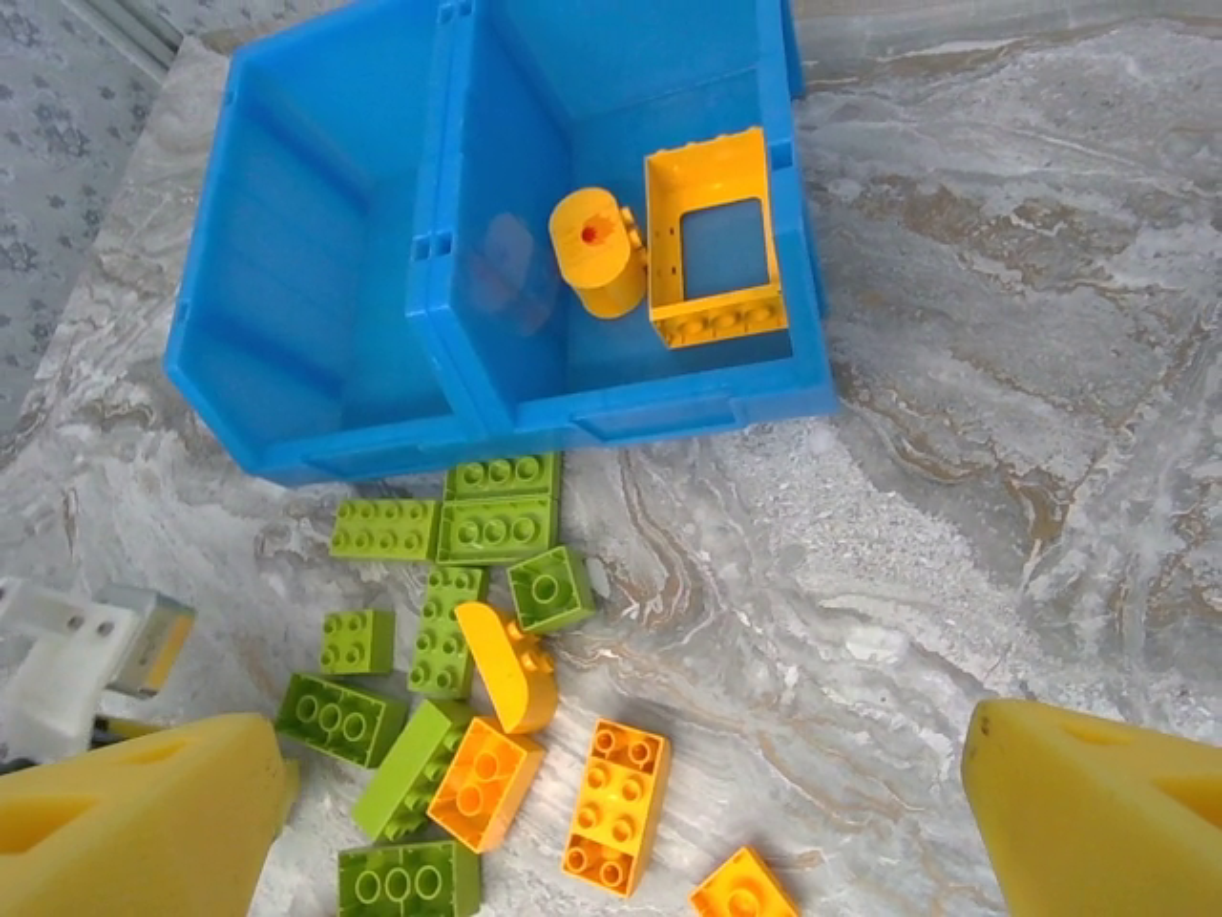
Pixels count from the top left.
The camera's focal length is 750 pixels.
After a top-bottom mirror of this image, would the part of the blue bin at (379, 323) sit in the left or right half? left
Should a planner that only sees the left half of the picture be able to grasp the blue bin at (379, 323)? yes
